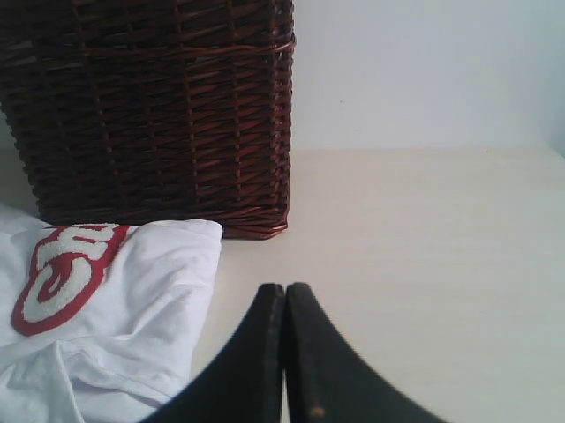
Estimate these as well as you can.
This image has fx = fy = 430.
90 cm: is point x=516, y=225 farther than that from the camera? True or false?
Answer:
False.
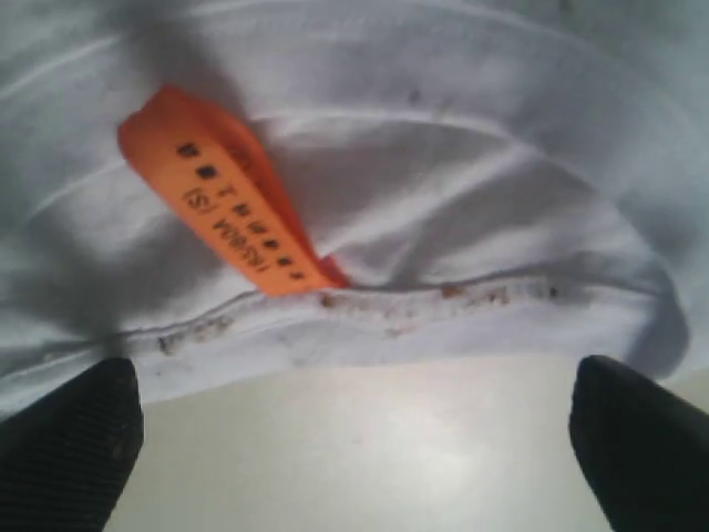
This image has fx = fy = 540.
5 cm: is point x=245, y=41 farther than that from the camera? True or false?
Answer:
True.
